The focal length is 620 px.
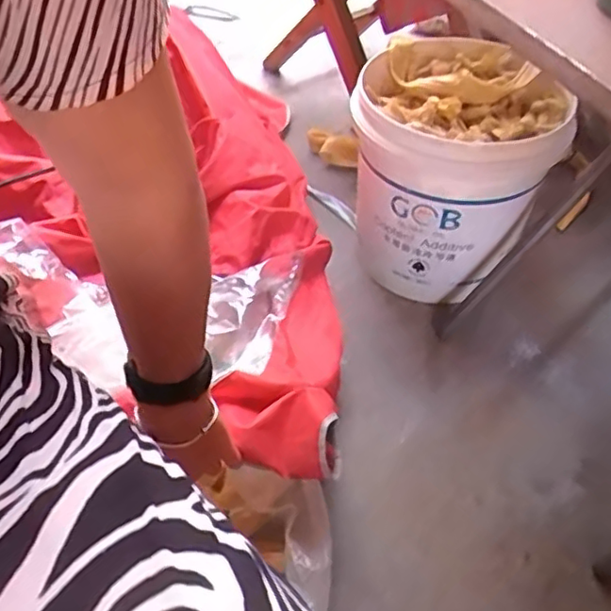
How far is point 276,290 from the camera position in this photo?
0.800 m

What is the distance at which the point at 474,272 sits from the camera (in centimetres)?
88.2

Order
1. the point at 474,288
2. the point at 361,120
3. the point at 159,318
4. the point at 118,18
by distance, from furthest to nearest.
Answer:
the point at 474,288
the point at 361,120
the point at 159,318
the point at 118,18

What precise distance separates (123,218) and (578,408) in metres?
0.640

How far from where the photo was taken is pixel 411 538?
27.18 inches

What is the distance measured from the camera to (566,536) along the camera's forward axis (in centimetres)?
65.9

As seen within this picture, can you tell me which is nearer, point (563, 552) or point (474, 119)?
point (563, 552)

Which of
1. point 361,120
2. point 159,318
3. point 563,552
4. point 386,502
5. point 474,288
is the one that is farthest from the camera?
point 474,288

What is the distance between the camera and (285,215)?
0.882m

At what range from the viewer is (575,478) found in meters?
0.710

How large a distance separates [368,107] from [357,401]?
373 mm

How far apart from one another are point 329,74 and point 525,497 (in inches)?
40.84

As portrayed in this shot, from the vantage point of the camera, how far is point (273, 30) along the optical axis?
1613mm

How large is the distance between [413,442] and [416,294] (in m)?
0.246

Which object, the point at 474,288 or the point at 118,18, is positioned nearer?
the point at 118,18

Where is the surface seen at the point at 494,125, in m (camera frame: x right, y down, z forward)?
(0.258, -0.245, 0.853)

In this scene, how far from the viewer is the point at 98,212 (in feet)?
1.188

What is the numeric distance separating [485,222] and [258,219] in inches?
11.51

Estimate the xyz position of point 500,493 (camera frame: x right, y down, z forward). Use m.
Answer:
(0.219, 0.212, 0.703)

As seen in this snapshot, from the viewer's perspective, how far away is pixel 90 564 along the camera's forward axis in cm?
18.1

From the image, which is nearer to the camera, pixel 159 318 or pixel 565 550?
pixel 159 318

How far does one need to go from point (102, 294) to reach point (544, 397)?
0.577 meters

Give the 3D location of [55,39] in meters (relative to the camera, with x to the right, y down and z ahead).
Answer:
(-0.095, -0.102, 0.238)
